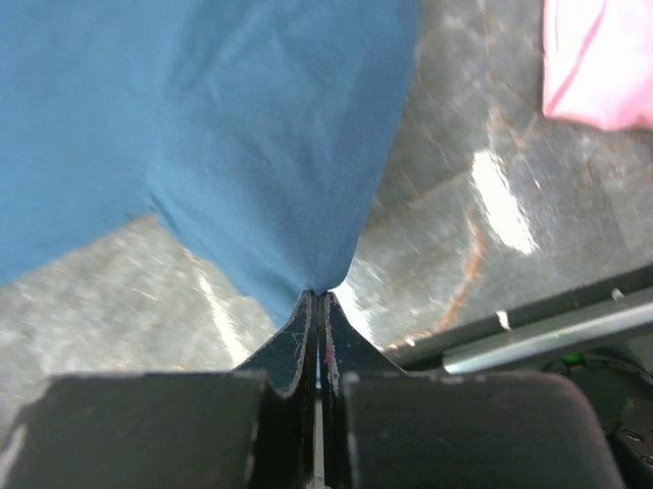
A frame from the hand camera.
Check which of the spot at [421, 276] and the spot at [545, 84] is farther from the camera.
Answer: spot at [421, 276]
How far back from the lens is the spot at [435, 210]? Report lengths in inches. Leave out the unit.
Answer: 9.8
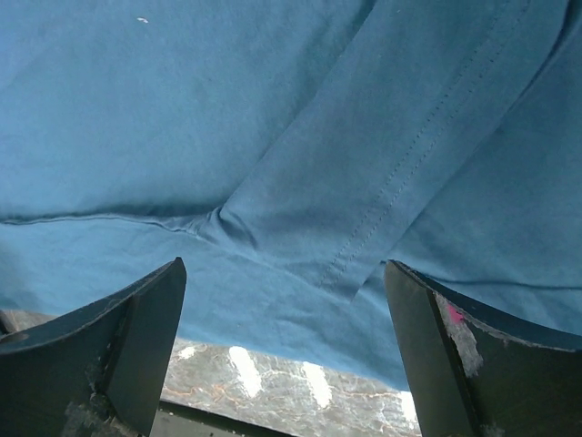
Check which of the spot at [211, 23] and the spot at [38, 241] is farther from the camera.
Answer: spot at [38, 241]
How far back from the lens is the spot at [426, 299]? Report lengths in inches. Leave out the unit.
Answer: 4.2
